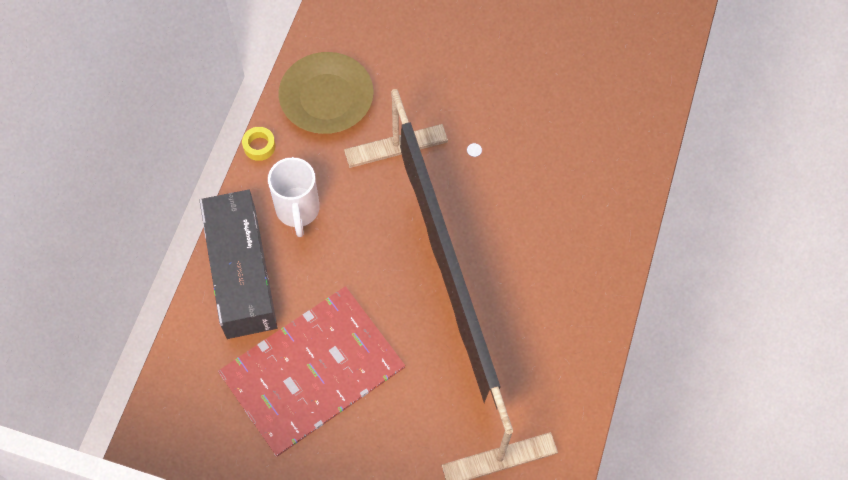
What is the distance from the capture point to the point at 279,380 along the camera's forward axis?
1605mm

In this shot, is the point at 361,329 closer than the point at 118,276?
Yes

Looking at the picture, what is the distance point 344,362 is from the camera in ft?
5.304

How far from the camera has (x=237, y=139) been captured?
262.5cm

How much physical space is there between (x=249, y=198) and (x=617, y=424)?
3.511ft

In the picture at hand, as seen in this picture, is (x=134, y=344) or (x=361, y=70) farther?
(x=134, y=344)

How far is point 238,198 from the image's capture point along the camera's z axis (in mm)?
1651

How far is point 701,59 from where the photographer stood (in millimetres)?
1841

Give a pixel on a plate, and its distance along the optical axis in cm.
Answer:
[325, 92], 180.3 cm

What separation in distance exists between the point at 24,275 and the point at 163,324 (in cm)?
35.4

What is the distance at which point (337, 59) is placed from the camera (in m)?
1.816

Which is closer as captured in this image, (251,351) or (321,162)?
(251,351)

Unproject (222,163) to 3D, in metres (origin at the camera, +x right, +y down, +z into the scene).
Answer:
(-0.465, -0.176, 2.600)

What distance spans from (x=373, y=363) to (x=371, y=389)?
3.7cm

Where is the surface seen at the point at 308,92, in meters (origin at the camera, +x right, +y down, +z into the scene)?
(-0.185, -0.236, 1.802)

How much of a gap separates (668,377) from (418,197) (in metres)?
1.028

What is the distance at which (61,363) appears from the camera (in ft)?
6.927

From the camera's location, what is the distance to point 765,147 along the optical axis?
2.633 m
